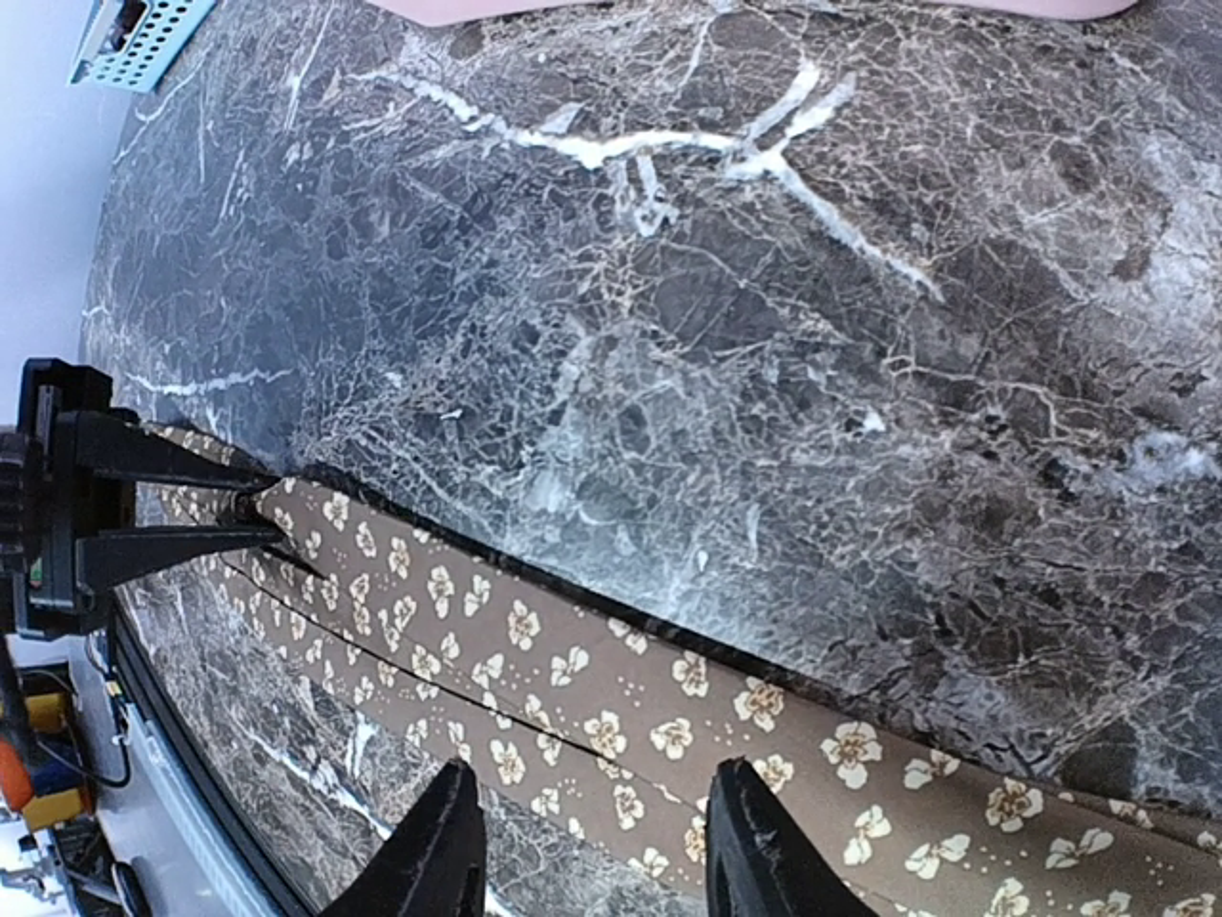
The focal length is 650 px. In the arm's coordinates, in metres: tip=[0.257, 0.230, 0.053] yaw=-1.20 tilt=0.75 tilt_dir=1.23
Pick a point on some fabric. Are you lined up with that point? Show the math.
Fabric: at (604, 726)
Where the gripper would land if it went straight down: (708, 715)
Error right in the image ≈ -0.026 m
Error up in the image ≈ -0.008 m
Image right, in the arm's axes = (cos(yaw), sin(yaw)) = (cos(-1.20), sin(-1.20)) = (0.362, -0.932)
Image up, in the arm's axes = (-sin(yaw), cos(yaw)) = (0.932, 0.362)
Move = error right · image right + error up · image up = -0.026 · (0.362, -0.932) + (-0.008) · (0.932, 0.362) = (-0.017, 0.021) m
Goal = tip + move = (0.257, 0.230) + (-0.017, 0.021) = (0.240, 0.251) m
Length of the move = √((-0.017)² + 0.021²) = 0.027 m
Lined up (within 0.02 m)? 0.027 ≥ 0.02, so no
